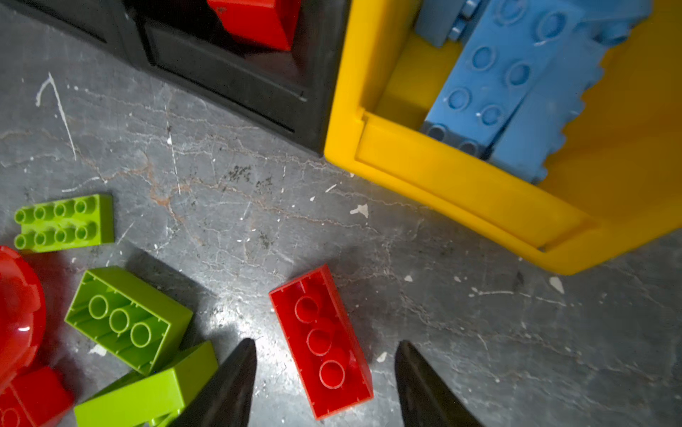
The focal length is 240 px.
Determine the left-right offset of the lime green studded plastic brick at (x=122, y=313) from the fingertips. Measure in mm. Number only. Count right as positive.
-121
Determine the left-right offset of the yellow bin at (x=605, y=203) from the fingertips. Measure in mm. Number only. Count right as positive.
106
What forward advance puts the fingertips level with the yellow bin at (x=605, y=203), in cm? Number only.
1.9
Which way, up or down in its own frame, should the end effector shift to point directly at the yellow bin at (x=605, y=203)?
up
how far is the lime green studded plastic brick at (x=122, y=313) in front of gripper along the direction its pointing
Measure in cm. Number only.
4.3
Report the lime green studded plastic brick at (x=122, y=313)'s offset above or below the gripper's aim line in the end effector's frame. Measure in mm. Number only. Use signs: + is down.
27
